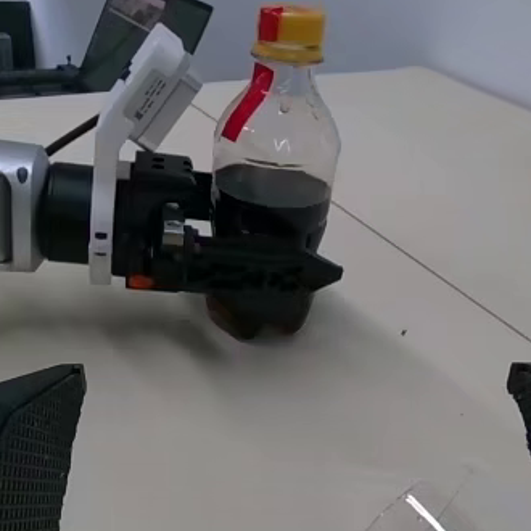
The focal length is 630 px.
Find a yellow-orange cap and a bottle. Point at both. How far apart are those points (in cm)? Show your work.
Yellow-orange cap: pixel (290, 34), depth ≈ 27.7 cm
Bottle: pixel (275, 142), depth ≈ 28.8 cm
Gap in the image plane ≈ 4.5 cm
Depth gap = 28.8 - 27.7 = 1.1 cm
Distance = √(gap in the image plane² + depth gap²) = √(4.5² + 1.1²) = 4.6 cm
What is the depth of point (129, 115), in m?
0.28
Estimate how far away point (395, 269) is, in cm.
41.5
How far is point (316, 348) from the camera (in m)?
0.34
